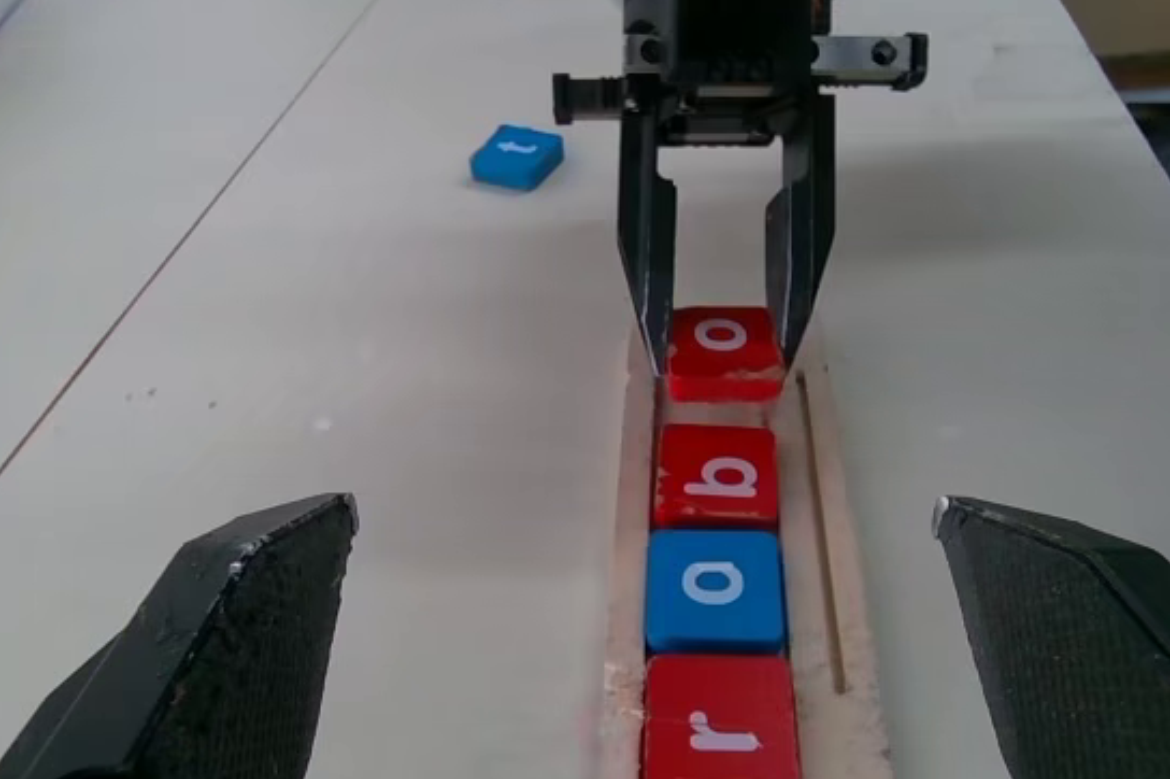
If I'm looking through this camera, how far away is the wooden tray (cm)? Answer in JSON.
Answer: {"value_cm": 20.0}
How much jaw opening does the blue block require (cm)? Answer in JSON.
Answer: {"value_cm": 3.4}
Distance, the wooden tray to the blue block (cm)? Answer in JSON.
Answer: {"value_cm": 23.2}
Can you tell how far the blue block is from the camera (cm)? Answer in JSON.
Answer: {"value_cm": 34.5}
